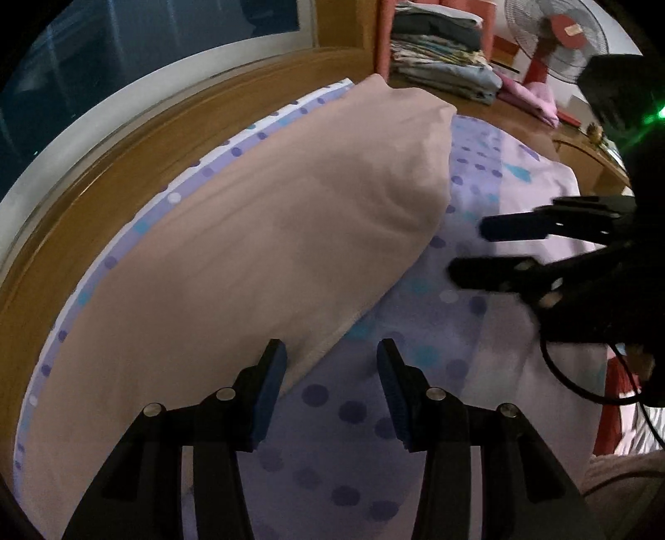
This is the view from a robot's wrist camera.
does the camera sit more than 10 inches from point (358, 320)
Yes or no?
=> no
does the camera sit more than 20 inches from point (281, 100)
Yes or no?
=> no
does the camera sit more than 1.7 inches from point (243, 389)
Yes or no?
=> yes
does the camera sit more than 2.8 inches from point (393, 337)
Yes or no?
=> yes
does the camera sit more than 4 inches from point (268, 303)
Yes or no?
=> yes
